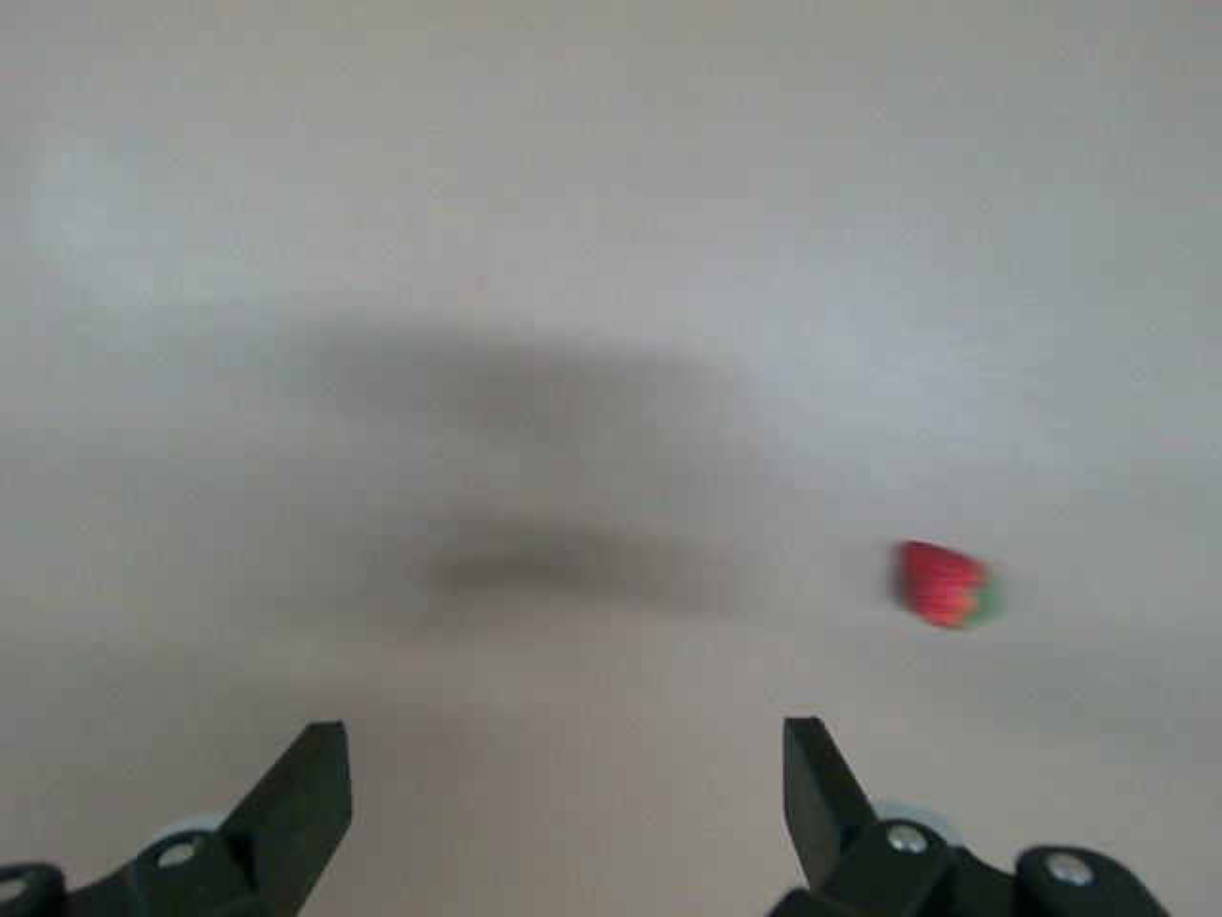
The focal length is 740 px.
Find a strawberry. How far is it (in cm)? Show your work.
Position in the image: (948, 591)
Edge pixels: (901, 580), (991, 593)
Size in pixels = sqrt((991 - 901)**2 + (593 - 580)**2) = 91 px
Real size ~ 3.9 cm
Distance = focal length * real size / size in pixels = 740 * 3.9 / 91 = 31.7 cm
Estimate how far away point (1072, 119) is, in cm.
27.9
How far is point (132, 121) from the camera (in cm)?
30.9
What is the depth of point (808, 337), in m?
0.299
